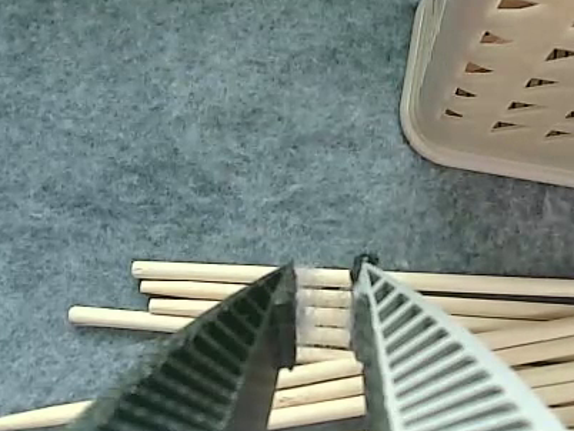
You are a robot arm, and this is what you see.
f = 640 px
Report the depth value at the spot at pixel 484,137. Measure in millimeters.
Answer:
199
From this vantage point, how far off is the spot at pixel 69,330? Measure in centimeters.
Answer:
21.2
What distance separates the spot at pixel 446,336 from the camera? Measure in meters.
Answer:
0.104
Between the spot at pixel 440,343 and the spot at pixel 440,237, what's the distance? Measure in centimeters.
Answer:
11.6
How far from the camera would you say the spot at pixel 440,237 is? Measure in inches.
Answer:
8.4
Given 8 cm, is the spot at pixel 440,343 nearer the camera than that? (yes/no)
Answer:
No
